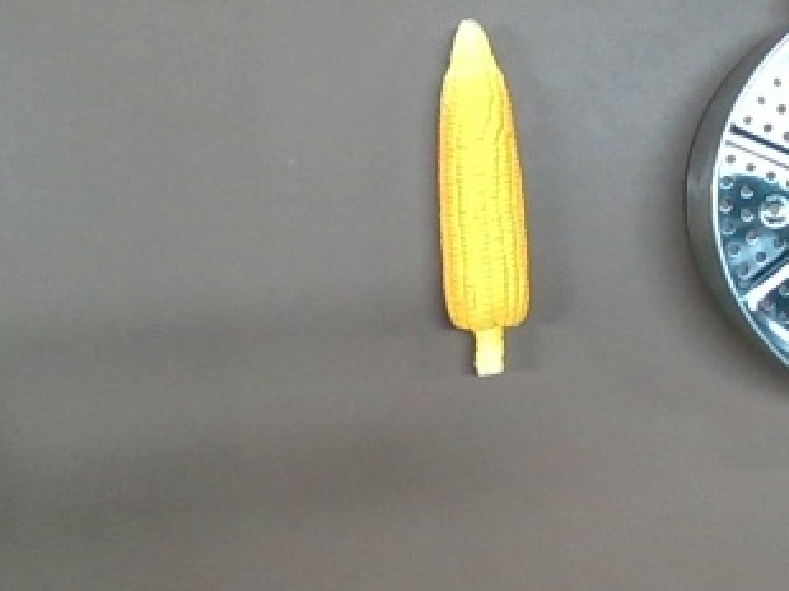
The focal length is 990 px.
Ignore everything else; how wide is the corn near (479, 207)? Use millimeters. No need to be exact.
49 mm.

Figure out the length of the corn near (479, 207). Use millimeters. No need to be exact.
208 mm.

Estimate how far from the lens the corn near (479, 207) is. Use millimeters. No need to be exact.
568 mm.

